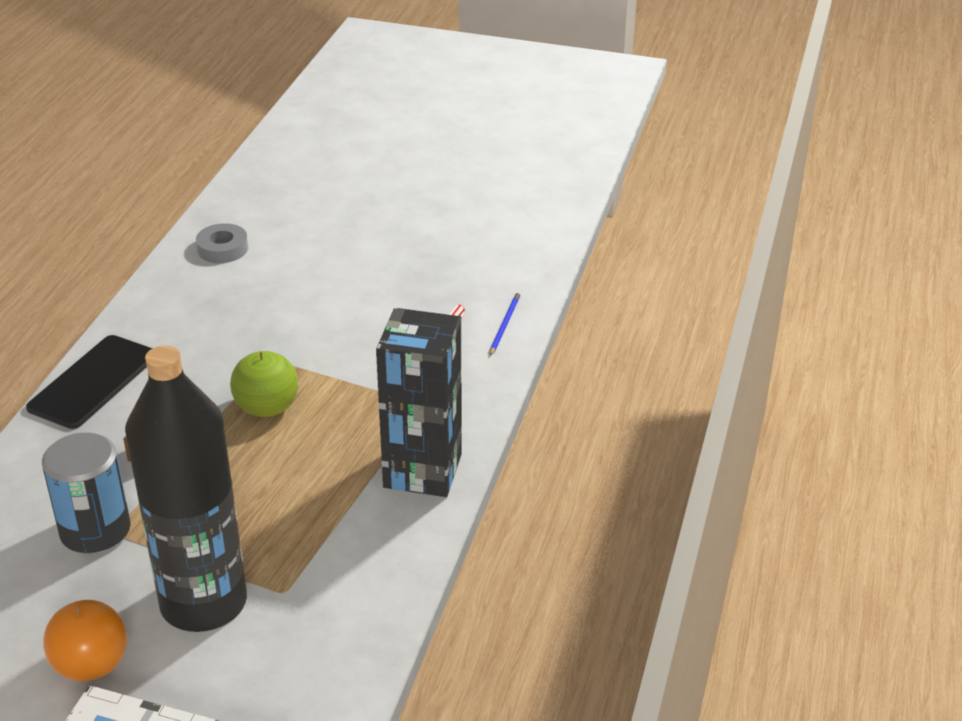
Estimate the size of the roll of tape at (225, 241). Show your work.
Real size ≈ 6.7 cm
Edge pixels: (196, 246), (247, 239)
Size in the image = √((247 − 196)² + (246 − 239)²) = 51 px
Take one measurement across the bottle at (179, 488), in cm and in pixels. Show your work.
Real size ≈ 8.5 cm
Edge pixels: (137, 496), (230, 479)
Size in the image = √((230 − 137)² + (496 − 479)²) = 95 px
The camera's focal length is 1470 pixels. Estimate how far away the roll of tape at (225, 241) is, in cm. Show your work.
Depth = focal length × real size / size in the image = 1470 × 6.7 / 51 = 193.1 cm
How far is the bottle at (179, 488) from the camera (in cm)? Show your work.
Depth = focal length × real size / size in the image = 1470 × 8.5 / 95 = 131.5 cm
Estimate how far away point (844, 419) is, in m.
2.788
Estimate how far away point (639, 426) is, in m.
2.769
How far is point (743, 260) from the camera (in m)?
3.206
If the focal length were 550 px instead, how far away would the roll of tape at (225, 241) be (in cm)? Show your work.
Depth = focal length × real size / size in the image = 550 × 6.7 / 51 = 72.3 cm
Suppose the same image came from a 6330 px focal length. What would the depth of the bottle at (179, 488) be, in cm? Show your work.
Depth = focal length × real size / size in the image = 6330 × 8.5 / 95 = 566.4 cm
